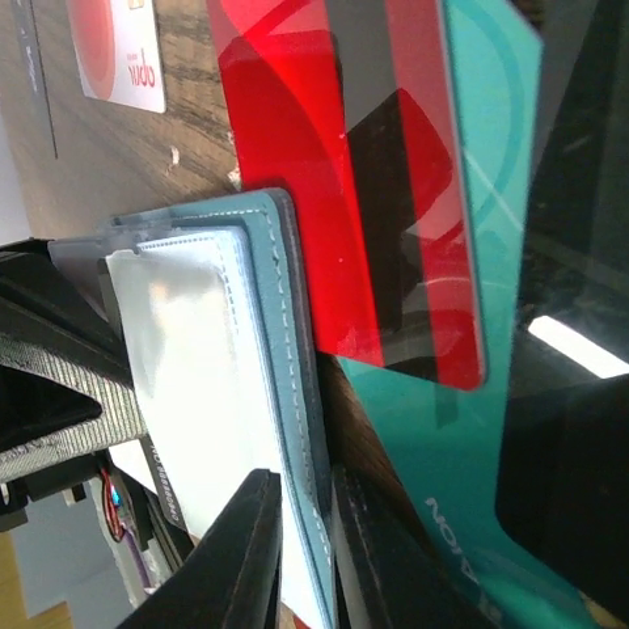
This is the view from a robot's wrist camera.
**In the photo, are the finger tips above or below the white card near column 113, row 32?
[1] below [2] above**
1

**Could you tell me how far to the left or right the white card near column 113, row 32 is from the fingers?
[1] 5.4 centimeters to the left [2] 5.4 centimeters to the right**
1

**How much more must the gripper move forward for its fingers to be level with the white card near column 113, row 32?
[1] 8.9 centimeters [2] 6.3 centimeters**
1

